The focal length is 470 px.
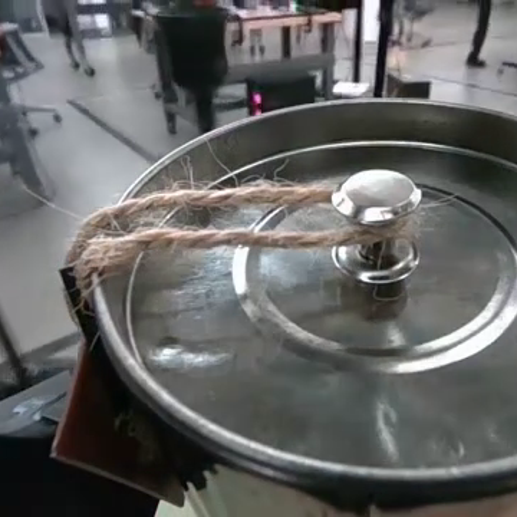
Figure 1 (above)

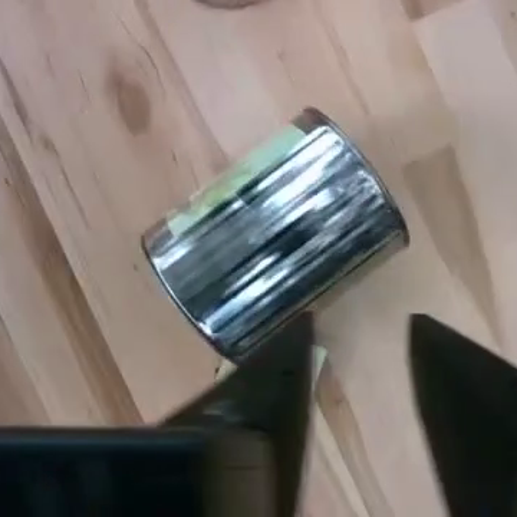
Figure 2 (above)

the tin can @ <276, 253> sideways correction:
1.1 inches left
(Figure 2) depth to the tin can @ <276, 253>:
7.0 inches
